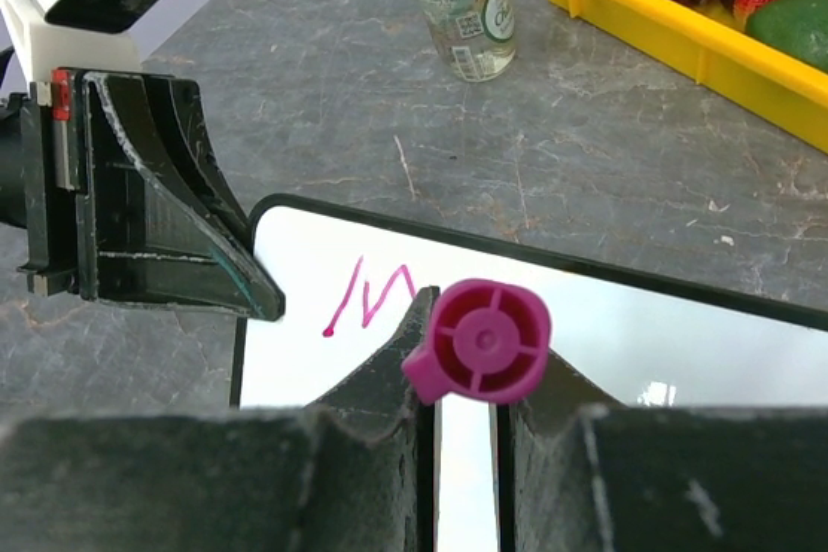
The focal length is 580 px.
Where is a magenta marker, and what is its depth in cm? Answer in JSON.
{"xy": [484, 348], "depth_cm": 7.7}
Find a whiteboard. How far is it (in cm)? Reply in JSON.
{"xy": [660, 341], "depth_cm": 19.1}
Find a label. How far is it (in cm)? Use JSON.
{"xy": [498, 11], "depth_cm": 41.9}
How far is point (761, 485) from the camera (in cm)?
3.2
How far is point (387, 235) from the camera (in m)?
0.228
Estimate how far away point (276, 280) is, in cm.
25.2
